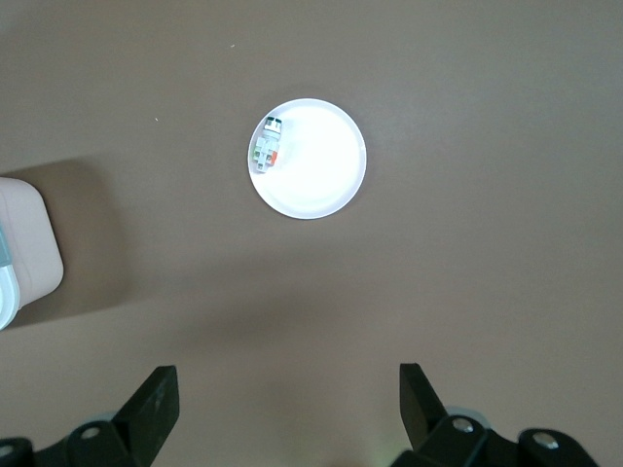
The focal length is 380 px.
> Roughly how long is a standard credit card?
About 8.6 cm
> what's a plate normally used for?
Serving or holding food
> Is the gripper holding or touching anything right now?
No, the fingers are open with nothing between them.
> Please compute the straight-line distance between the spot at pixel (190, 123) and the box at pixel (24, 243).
11.9 inches.
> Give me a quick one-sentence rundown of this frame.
A round white dish with a small white, orange and green part on it sits on a plain grey-brown surface, with a pale rounded container at the left edge and two black gripper fingers at the bottom.
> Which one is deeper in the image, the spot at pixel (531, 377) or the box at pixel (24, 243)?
The spot at pixel (531, 377).
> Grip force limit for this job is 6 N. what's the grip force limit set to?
The grip force limit is 6 N.
